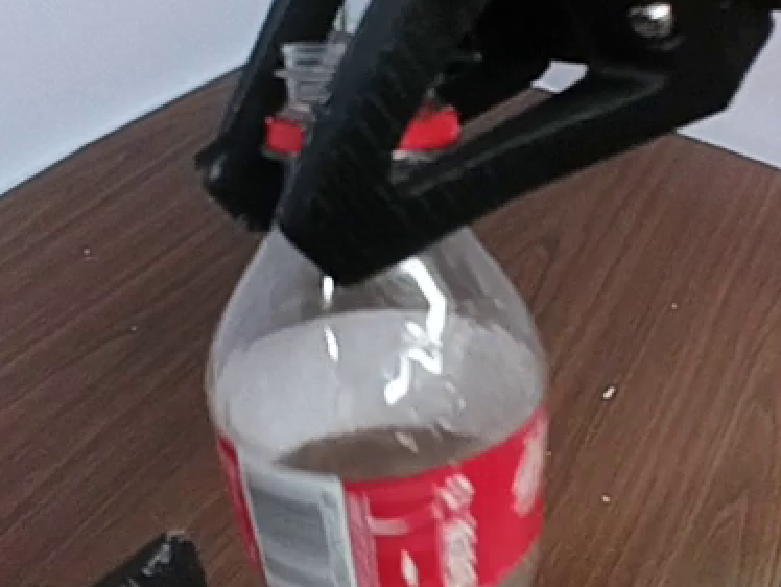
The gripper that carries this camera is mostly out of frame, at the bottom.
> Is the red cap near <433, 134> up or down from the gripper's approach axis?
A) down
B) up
B
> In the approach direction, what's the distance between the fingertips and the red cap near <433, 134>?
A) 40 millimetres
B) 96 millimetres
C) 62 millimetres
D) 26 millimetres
A
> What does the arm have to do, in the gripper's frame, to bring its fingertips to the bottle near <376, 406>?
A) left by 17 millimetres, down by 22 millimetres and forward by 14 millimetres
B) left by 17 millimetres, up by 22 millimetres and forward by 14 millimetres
B
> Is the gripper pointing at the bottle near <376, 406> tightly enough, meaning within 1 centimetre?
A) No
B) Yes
A
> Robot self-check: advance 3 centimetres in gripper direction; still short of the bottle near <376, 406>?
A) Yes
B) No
B
